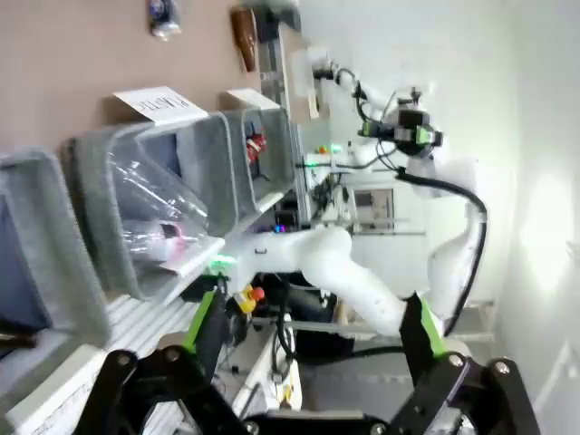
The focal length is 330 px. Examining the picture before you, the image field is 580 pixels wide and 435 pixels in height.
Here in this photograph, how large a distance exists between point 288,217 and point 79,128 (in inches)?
70.00

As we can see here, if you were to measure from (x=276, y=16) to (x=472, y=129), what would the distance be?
87.45 inches

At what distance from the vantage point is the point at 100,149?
0.32m

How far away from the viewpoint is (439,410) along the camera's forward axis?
0.258 ft

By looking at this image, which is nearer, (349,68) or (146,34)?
(146,34)

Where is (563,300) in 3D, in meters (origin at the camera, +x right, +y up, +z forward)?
(2.038, -0.582, 1.788)

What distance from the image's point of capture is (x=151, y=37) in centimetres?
48.2

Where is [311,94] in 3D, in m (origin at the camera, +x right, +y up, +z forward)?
(0.143, 0.853, 2.085)

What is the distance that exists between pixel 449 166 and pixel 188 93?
58.4cm

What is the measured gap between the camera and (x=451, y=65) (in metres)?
2.67

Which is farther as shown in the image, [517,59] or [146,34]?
[517,59]

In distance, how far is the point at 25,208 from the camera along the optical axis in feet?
0.93

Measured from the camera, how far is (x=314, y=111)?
85.01 inches

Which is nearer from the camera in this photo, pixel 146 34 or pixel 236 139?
pixel 146 34

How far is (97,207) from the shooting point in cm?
34.0

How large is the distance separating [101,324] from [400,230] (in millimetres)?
3237

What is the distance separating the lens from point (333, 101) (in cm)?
302.6

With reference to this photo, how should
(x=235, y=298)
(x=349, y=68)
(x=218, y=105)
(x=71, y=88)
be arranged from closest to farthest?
(x=71, y=88)
(x=218, y=105)
(x=235, y=298)
(x=349, y=68)

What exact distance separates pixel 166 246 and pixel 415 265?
3300 mm

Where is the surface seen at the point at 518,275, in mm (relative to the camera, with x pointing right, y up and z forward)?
(2229, -522, 2630)

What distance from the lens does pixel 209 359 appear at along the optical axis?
12.2 cm

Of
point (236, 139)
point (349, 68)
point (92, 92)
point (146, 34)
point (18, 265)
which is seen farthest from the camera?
point (349, 68)

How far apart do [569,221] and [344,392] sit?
2.35 m
